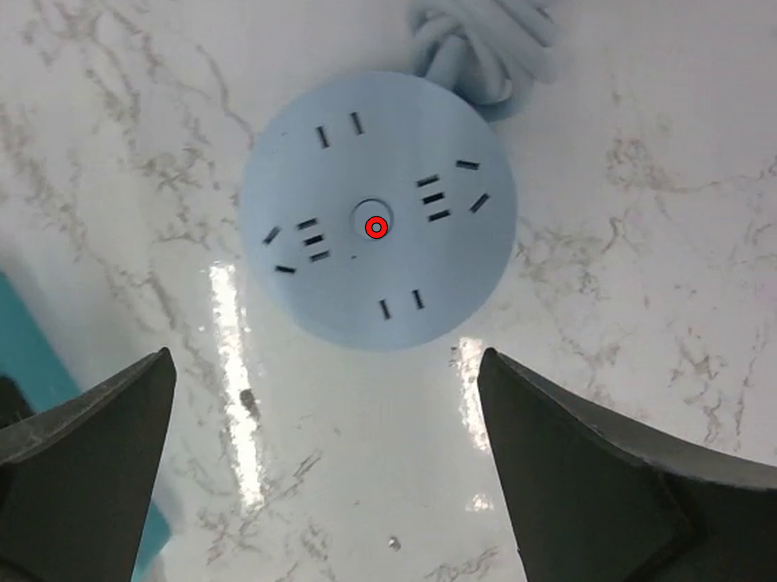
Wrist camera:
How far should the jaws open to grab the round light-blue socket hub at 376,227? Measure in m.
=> 0.099
